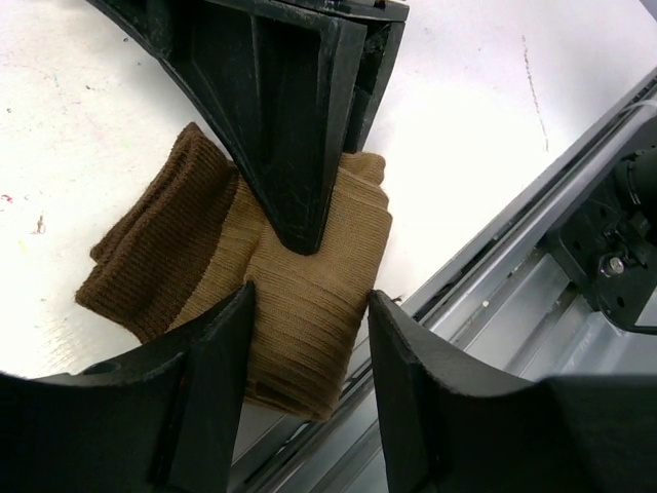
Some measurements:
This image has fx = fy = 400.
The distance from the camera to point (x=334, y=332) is 5.4 inches.
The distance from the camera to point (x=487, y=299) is 8.1 inches.
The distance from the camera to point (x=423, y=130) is 9.0 inches.
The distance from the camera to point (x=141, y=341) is 5.3 inches.
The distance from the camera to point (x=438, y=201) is 8.5 inches.
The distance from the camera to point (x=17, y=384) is 1.6 inches.
